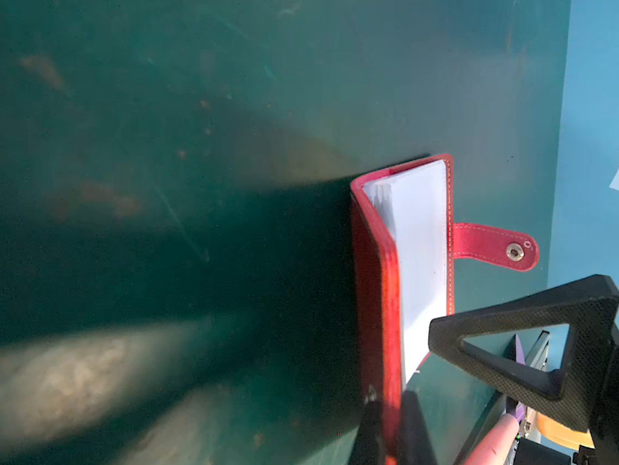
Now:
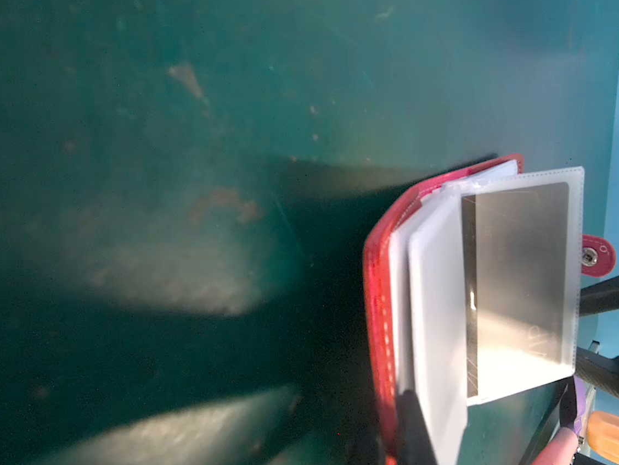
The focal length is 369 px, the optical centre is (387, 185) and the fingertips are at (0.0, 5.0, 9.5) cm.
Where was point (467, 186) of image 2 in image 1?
[385, 187]
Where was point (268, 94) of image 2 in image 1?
[147, 88]
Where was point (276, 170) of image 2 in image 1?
[160, 164]
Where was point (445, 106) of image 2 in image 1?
[366, 103]
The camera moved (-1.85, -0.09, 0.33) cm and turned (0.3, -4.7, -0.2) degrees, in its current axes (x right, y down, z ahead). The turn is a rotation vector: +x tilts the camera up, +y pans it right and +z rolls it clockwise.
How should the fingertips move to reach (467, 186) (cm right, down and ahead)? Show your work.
In image 1: (385, 187)
Lens distortion: small
With the camera's turn undone = (385, 187) rotated by (-0.3, 4.7, 0.2) degrees = (415, 189)
Parallax in x = 415 - 467 = -52 px
Pixels from centre = 415 - 387 = 28 px
Depth = (focal length * move right - pixels from centre * move ahead) / parallax = (369 * (-1.85) - 28 * 0.33) / (-52) = (-682.65 - 9.24) / (-52) = -691.89 / (-52) = 13.3 cm
Right of the camera = (x - centre x) * depth / focal length = (467 - 387) * 13.3 / 369 = 2.9 cm
Down from the camera = (y - centre y) * depth / focal length = (186 - 185) * 13.3 / 369 = 0.0 cm
From the fingertips = (right, down, depth) - fingertips = (2.9, 0.0, 13.3) - (0.0, 5.0, 9.5) = (2.9, -5.0, 3.8) cm
Between the fingers? no
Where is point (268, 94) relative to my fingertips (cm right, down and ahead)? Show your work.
In image 1: (147, 88)
Lens distortion: small
With the camera's turn undone = (147, 88) rotated by (-0.3, 4.7, 0.2) degrees = (189, 94)
Parallax in x = 189 - 268 = -79 px
Pixels from centre = 189 - 387 = -198 px
Depth = (focal length * move right - pixels from centre * move ahead) / parallax = (369 * (-1.85) - (-198) * 0.33) / (-79) = (-682.65 - (-65.34)) / (-79) = -617.31 / (-79) = 7.8 cm
Right of the camera = (x - centre x) * depth / focal length = (268 - 387) * 7.8 / 369 = -2.5 cm
Down from the camera = (y - centre y) * depth / focal length = (94 - 185) * 7.8 / 369 = -1.9 cm
From the fingertips = (right, down, depth) - fingertips = (-2.5, -1.9, 7.8) - (0.0, 5.0, 9.5) = (-2.5, -6.9, -1.7) cm
Between the fingers? no
